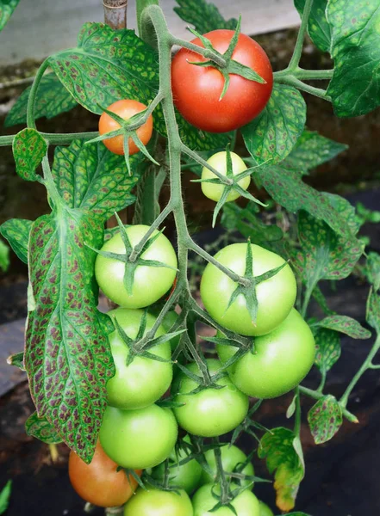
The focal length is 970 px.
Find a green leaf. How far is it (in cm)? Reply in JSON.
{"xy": [66, 328], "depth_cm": 49.2}
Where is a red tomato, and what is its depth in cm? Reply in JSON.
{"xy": [211, 84], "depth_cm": 50.7}
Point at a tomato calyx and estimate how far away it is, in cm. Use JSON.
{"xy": [227, 61], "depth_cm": 50.1}
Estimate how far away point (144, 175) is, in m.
0.602
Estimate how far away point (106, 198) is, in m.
0.543
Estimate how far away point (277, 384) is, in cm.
52.0
